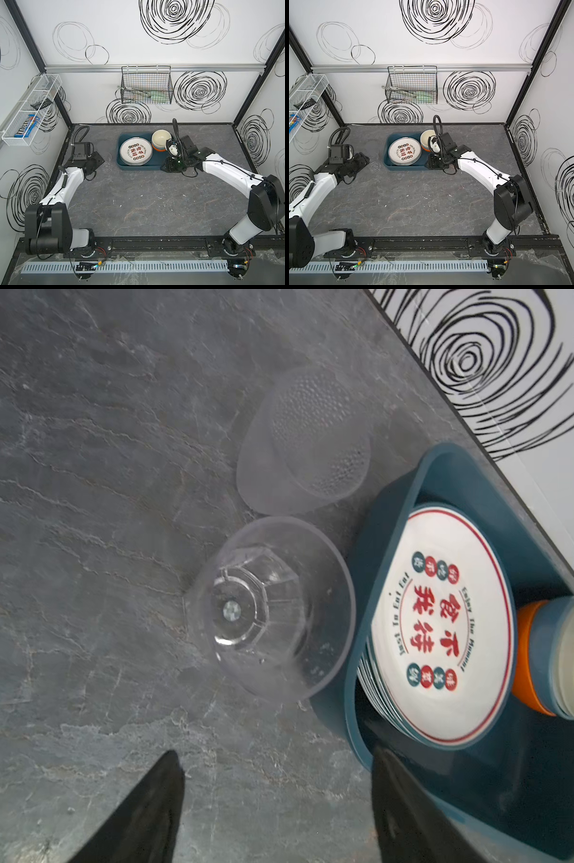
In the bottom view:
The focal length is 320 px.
How far do the arm's fingertips sit from the top plate at (443, 626)? A rough figure will do.
Answer:
Around 26 centimeters to the top plate at (443, 626).
